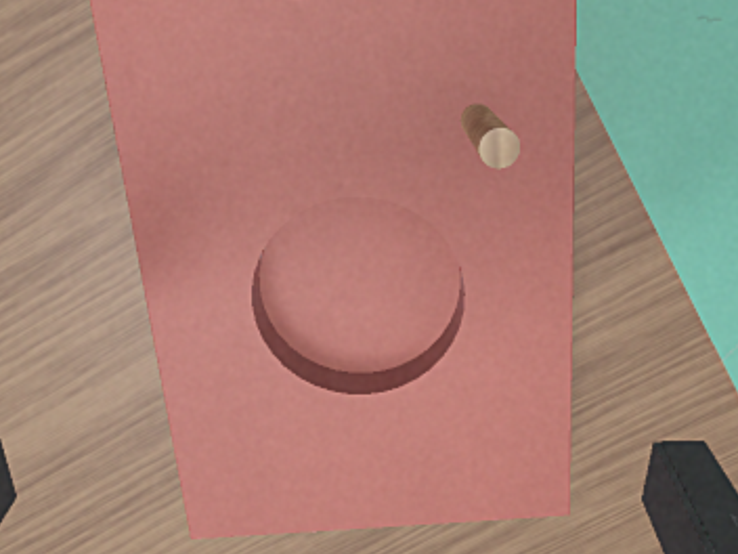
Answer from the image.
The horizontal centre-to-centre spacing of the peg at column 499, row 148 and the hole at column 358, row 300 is 51 mm.
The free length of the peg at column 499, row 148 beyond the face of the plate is 33 mm.
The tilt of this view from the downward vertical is 21 deg.
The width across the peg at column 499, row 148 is 7 mm.
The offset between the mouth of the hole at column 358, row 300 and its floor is 11 mm.
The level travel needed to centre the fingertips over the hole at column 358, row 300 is 8 mm.
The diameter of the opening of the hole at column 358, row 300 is 51 mm.
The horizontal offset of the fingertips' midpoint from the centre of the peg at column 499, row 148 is 58 mm.
